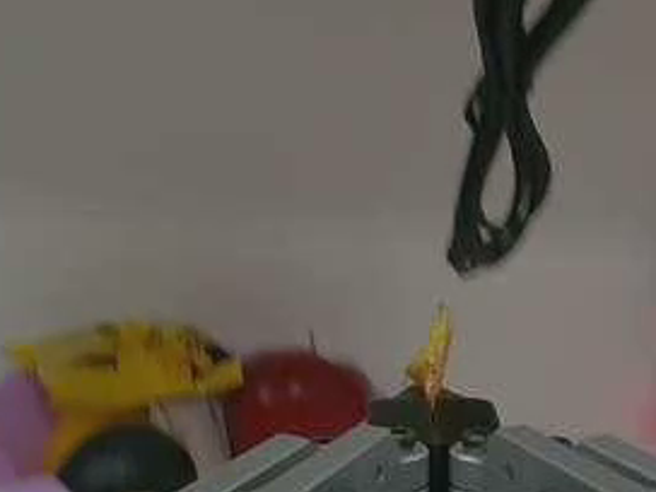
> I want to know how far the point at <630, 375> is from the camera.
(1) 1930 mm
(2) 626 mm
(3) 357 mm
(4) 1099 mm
2
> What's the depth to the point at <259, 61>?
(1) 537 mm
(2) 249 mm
1
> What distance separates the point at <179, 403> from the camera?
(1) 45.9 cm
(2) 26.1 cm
1
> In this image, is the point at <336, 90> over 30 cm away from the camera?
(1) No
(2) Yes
2
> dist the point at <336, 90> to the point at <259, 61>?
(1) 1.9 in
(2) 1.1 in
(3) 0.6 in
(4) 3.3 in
1
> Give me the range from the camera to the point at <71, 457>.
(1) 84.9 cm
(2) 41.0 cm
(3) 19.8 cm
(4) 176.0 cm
2
